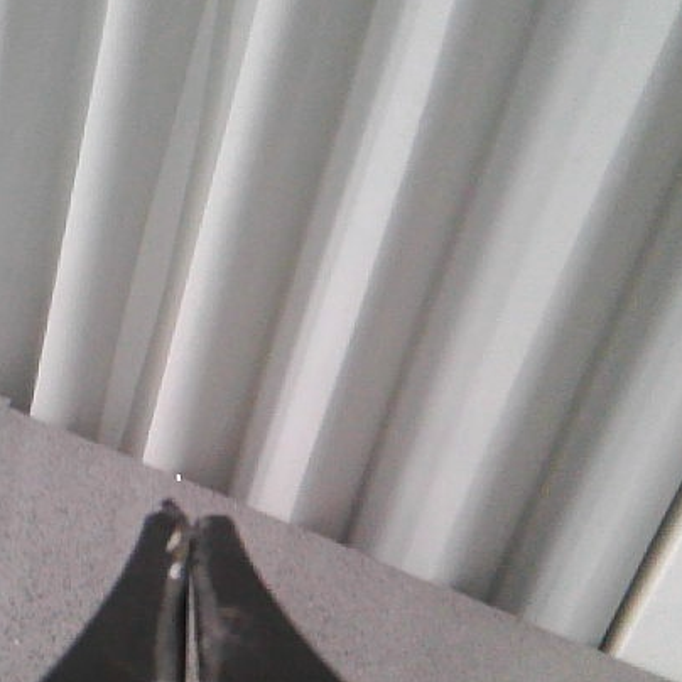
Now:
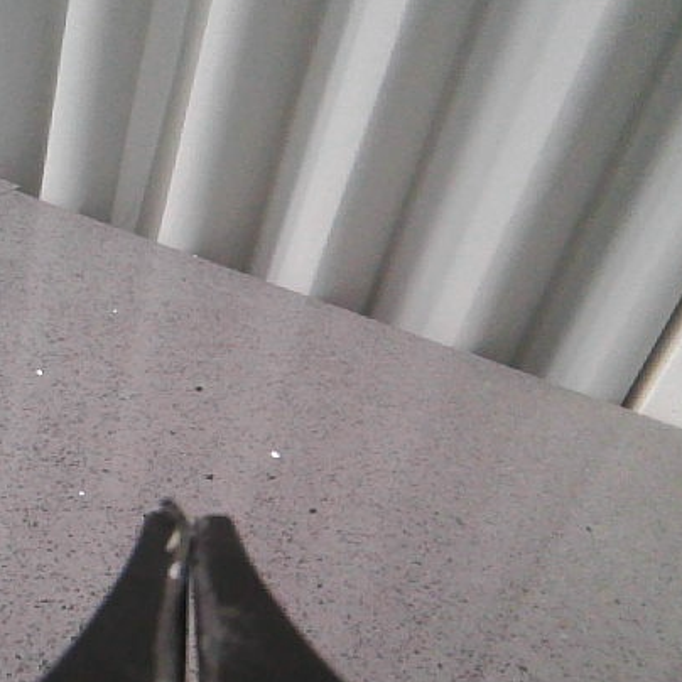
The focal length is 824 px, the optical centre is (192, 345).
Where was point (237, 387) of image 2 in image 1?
hidden
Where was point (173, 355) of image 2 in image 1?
hidden
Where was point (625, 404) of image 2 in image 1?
[602, 647]
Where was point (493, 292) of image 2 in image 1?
[468, 531]
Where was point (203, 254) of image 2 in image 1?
[186, 475]
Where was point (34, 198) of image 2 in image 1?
[24, 415]
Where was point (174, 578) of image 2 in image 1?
on the gripper
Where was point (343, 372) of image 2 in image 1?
[321, 620]
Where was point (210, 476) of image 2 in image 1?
out of view
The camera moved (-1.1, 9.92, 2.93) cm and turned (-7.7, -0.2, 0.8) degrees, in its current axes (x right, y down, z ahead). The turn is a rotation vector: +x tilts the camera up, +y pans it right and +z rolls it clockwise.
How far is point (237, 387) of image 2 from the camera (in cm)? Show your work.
In image 1: hidden, so can't triangulate
Estimated depth ≈ 55.4 cm
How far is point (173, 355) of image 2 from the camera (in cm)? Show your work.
In image 1: hidden, so can't triangulate
Estimated depth ≈ 57.0 cm
